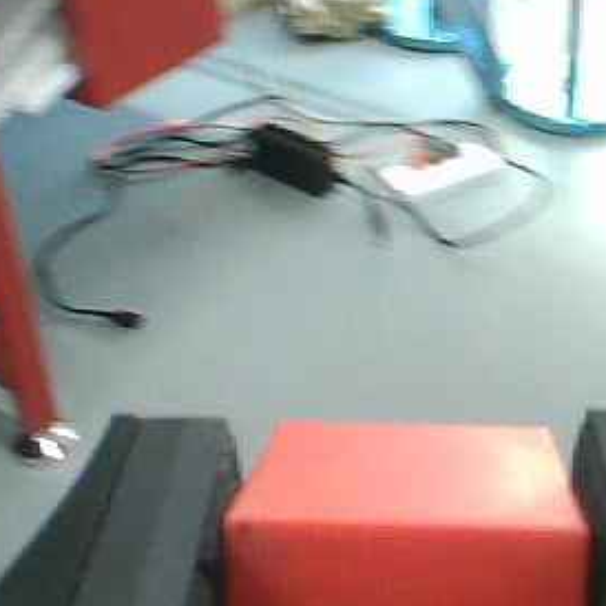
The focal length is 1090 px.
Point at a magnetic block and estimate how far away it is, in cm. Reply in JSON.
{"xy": [408, 589], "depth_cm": 9.2}
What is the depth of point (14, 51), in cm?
130.6
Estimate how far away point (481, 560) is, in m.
0.09
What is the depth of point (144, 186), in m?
2.06
